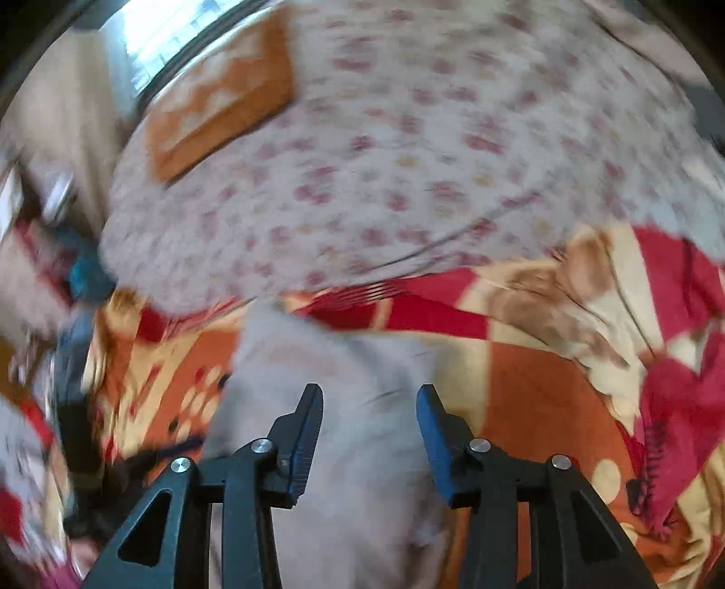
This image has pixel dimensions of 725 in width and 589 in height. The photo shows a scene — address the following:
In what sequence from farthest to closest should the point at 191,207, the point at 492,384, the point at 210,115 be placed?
the point at 191,207 → the point at 210,115 → the point at 492,384

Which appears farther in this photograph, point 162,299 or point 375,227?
point 162,299

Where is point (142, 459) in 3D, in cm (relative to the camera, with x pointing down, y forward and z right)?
(12.9, 17.5, -20.8)

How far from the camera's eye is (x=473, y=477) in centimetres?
6.7

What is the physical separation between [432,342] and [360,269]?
161mm

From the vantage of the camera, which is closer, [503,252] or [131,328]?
[503,252]

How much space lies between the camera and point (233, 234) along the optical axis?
448 mm

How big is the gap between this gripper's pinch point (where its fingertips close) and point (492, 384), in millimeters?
162

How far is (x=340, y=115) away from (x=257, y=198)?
0.191m

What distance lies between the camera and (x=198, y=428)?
322 millimetres

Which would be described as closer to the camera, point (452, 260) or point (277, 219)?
point (452, 260)

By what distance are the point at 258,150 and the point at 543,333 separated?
0.482 meters

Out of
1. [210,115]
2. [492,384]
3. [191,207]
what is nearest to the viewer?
[492,384]

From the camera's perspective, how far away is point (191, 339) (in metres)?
0.512

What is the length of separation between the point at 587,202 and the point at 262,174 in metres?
0.489

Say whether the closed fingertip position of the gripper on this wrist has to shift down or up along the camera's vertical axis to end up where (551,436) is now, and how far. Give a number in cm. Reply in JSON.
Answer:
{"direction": "down", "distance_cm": 5.8}

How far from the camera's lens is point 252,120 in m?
0.336

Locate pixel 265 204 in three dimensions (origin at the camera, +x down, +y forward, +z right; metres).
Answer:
(-0.192, 0.409, -0.162)

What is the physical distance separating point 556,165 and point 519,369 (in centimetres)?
26.4

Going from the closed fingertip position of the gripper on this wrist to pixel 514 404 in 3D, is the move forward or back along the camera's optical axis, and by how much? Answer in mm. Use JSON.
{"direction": "forward", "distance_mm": 85}

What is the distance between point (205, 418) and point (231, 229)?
32.4cm

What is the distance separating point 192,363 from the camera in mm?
446

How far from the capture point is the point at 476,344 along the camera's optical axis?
0.275 metres

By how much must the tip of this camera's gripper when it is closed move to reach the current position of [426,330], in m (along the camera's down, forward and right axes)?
(-0.026, 0.185, 0.069)

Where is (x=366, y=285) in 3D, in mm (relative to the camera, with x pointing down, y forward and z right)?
(-53, 408, 3)

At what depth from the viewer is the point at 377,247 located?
1.224ft

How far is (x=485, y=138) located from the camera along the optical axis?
0.932 feet
